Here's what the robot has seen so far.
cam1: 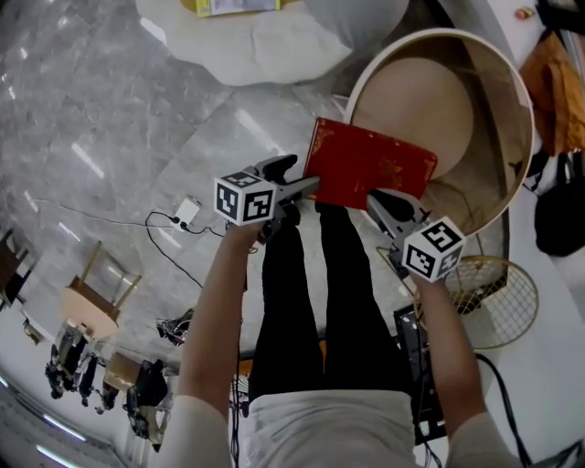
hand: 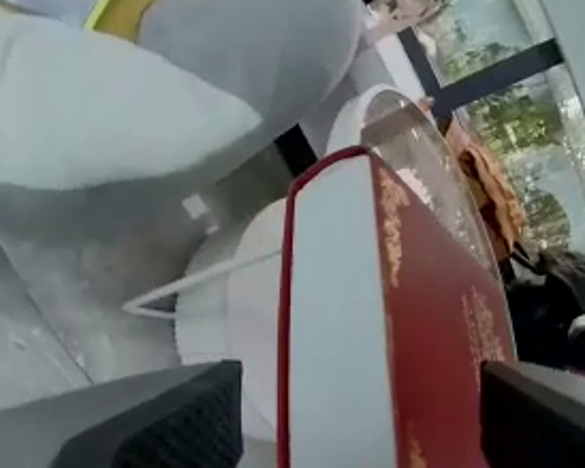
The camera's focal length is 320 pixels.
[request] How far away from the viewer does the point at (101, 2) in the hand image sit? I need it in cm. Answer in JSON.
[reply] {"result_cm": 36.9}
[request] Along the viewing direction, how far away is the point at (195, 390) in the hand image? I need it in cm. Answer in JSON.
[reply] {"result_cm": 6.9}
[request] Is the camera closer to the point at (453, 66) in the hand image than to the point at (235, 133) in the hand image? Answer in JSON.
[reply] {"result": false}
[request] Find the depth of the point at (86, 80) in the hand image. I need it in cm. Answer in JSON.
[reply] {"result_cm": 31.0}
